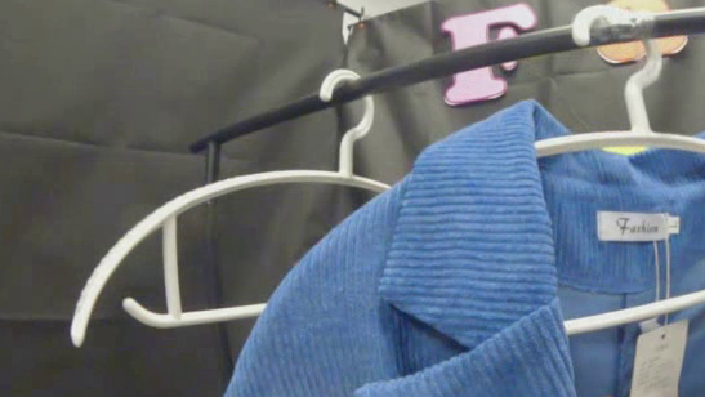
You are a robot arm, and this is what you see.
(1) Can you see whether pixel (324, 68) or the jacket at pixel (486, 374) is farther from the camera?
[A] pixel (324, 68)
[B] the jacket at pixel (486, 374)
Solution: [A]
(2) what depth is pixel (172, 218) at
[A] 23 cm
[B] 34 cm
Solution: [A]
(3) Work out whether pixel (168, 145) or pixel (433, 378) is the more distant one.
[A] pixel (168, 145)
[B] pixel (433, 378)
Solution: [A]
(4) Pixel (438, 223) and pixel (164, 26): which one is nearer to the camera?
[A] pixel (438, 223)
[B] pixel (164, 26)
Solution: [A]
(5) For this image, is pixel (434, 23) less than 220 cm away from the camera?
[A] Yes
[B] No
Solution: [A]
